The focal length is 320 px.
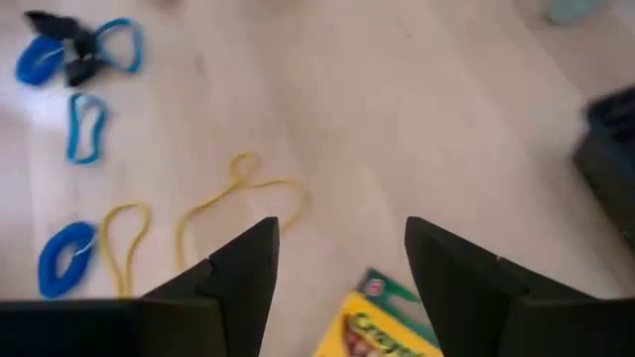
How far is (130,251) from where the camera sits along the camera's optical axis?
0.25 metres

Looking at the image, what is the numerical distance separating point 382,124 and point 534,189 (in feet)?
0.34

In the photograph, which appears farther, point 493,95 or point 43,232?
point 43,232

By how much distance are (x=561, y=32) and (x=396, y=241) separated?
7.25 inches

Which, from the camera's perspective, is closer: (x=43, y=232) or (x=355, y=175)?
(x=355, y=175)

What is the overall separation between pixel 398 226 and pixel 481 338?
143 mm

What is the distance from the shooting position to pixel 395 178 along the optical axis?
0.22 m

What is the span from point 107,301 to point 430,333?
7.53 inches

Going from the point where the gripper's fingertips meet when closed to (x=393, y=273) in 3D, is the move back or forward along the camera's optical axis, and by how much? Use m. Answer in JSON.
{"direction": "forward", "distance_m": 0.093}

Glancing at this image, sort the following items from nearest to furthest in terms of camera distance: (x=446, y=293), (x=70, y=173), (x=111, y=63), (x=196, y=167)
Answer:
(x=446, y=293)
(x=196, y=167)
(x=70, y=173)
(x=111, y=63)

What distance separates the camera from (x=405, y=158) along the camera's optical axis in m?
0.22

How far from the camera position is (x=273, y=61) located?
268mm

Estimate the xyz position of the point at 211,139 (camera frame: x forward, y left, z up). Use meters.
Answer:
(0.261, 0.084, 0.030)

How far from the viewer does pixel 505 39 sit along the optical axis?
228 millimetres

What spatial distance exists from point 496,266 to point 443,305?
0.064 ft

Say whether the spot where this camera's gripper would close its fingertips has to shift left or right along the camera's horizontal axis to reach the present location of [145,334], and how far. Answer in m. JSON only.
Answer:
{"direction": "left", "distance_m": 0.030}

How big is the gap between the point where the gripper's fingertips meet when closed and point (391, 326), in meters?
0.11

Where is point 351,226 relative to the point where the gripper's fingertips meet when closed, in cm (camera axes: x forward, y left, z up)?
(10.7, -1.3, -1.5)

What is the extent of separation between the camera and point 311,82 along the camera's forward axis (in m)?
0.25

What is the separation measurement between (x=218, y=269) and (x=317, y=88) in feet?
0.67

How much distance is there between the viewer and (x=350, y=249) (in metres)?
0.21

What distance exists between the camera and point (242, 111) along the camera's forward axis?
261 mm

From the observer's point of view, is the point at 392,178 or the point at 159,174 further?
the point at 159,174

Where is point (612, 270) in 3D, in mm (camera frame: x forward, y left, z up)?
(177, -164, -52)

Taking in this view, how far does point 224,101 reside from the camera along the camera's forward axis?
268 millimetres

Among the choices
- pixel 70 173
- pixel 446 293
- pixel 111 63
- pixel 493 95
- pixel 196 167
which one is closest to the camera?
pixel 446 293

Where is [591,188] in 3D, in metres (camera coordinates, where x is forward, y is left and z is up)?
(0.187, -0.161, -0.007)
